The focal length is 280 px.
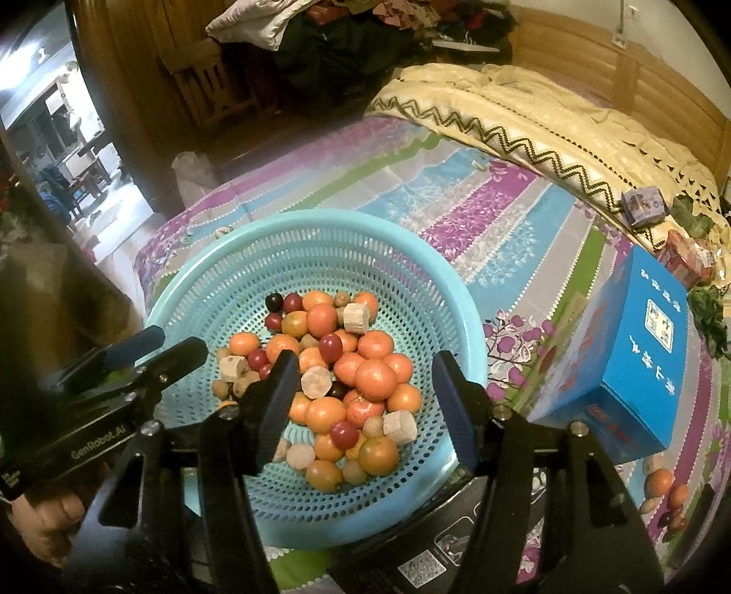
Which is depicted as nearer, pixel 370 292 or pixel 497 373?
pixel 497 373

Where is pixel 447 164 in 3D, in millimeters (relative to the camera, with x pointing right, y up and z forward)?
(192, 277, 555)

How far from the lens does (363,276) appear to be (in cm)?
34.6

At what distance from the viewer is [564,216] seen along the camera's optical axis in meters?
0.44

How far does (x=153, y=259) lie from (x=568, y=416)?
2.186 feet

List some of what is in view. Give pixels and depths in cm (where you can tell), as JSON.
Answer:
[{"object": "blue carton", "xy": [630, 365]}, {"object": "small box", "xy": [642, 205]}, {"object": "turquoise perforated basket", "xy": [319, 219], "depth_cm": 32.4}]

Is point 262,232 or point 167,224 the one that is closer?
point 262,232

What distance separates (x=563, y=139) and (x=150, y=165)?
165.2 cm

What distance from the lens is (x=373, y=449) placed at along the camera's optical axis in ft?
0.69

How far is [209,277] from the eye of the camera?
31.0 cm

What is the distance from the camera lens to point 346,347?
11.86 inches

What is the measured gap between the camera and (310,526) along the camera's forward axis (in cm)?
14.5

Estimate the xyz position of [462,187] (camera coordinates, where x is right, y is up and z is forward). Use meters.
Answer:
(0.204, 0.207, 0.509)

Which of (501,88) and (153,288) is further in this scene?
(501,88)

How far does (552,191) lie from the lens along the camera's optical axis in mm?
485

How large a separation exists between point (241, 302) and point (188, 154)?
3.708ft

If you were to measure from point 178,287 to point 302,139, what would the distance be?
37.09 inches

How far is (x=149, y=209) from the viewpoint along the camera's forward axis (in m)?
1.64
